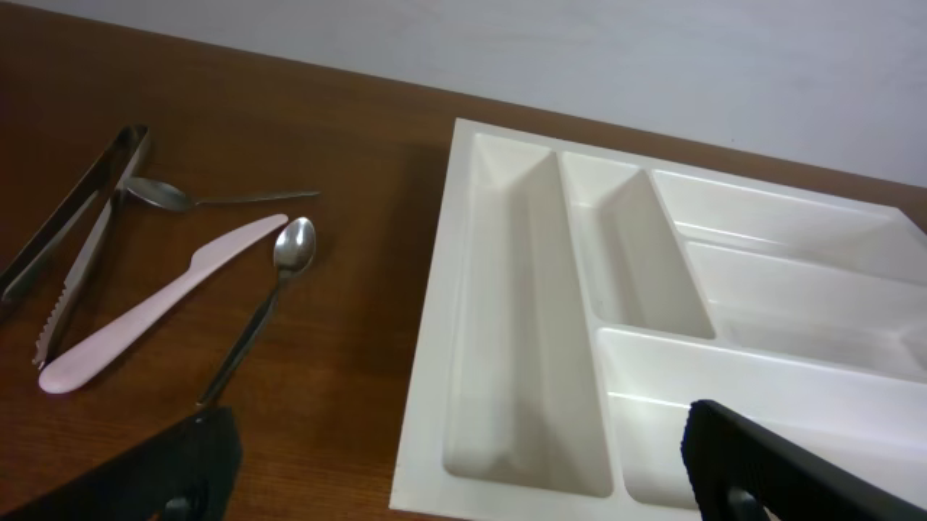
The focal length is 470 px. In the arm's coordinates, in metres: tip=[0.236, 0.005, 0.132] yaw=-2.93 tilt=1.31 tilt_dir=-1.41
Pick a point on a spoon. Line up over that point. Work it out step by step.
Spoon: pixel (294, 248)
Going straight down, the gripper lands: below the picture
Offset right in the picture ≈ -0.089 m
Offset up in the picture ≈ 0.187 m
Picture right, in the arm's axes = (cos(yaw), sin(yaw)) = (cos(-2.93), sin(-2.93)) = (-0.978, -0.210)
Picture up, in the arm's axes = (-sin(yaw), cos(yaw)) = (0.210, -0.978)
Move = offset right × picture right + offset up × picture up = -0.089 × (-0.978, -0.210) + 0.187 × (0.210, -0.978) = (0.126, -0.164) m
Goal = tip + move = (0.236, 0.005) + (0.126, -0.164) = (0.362, -0.159) m
Distance to move = √(0.126² + (-0.164)²) = 0.207 m
Lined up before moving (within 0.02 m)? 0.207 ≥ 0.02, so no
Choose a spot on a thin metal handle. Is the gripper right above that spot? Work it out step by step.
Thin metal handle: pixel (239, 349)
Going straight down, the gripper lands: below the picture
Offset right in the picture ≈ -0.100 m
Offset up in the picture ≈ 0.114 m
Picture right, in the arm's axes = (cos(yaw), sin(yaw)) = (cos(-2.93), sin(-2.93)) = (-0.978, -0.210)
Picture up, in the arm's axes = (-sin(yaw), cos(yaw)) = (0.210, -0.978)
Move = offset right × picture right + offset up × picture up = -0.100 × (-0.978, -0.210) + 0.114 × (0.210, -0.978) = (0.122, -0.090) m
Goal = tip + move = (0.236, 0.005) + (0.122, -0.090) = (0.358, -0.085) m
Distance to move = √(0.122² + (-0.090)²) = 0.152 m
Lined up (within 0.02 m)? 0.152 ≥ 0.02, so no
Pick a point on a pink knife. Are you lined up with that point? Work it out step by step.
Pink knife: pixel (81, 362)
Going straight down, the gripper lands: below the picture
Offset right in the picture ≈ -0.168 m
Offset up in the picture ≈ 0.090 m
Picture right, in the arm's axes = (cos(yaw), sin(yaw)) = (cos(-2.93), sin(-2.93)) = (-0.978, -0.210)
Picture up, in the arm's axes = (-sin(yaw), cos(yaw)) = (0.210, -0.978)
Move = offset right × picture right + offset up × picture up = -0.168 × (-0.978, -0.210) + 0.090 × (0.210, -0.978) = (0.183, -0.053) m
Goal = tip + move = (0.236, 0.005) + (0.183, -0.053) = (0.419, -0.048) m
Distance to move = √(0.183² + (-0.053)²) = 0.191 m
Lined up (within 0.02 m)? 0.191 ≥ 0.02, so no
